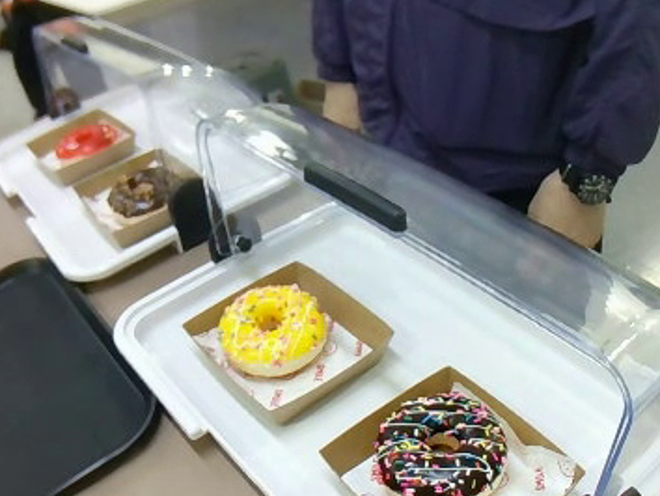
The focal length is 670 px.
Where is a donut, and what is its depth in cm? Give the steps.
Pixel: (442, 444)
Endpoints: (378, 460), (505, 444)
Apparent span = √((505 - 378)² + (460 - 444)²) = 128 px
Real span ≈ 8.9 cm
Depth = focal length · real span / apparent span = 670 · 8.9 / 128 = 46.6 cm
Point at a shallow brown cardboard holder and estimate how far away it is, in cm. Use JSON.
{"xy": [334, 303], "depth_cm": 60.5}
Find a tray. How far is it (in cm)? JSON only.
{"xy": [2, 398], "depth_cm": 57.6}
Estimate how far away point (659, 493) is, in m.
0.433
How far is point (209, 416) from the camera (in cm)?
53.4
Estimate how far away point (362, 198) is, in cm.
40.1
